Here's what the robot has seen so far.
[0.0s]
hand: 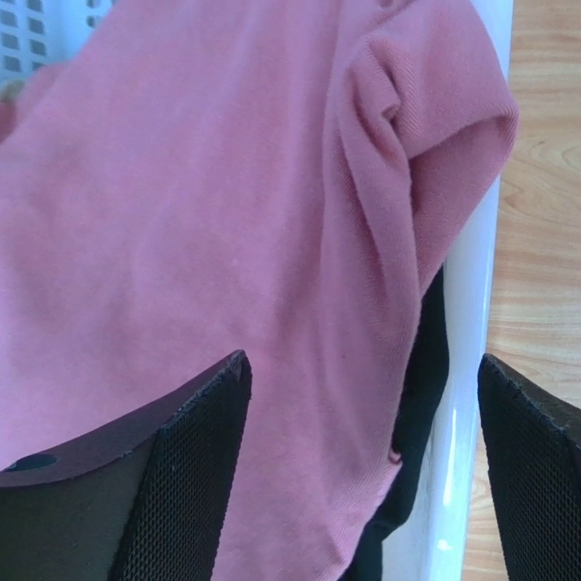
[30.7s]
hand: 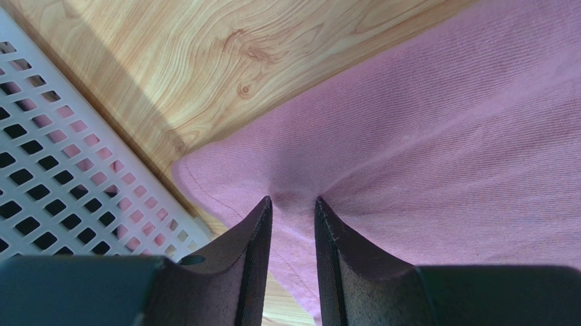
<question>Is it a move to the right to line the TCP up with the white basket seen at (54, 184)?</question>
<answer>nope</answer>
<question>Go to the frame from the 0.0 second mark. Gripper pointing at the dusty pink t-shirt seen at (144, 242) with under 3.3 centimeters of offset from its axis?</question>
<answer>nope</answer>
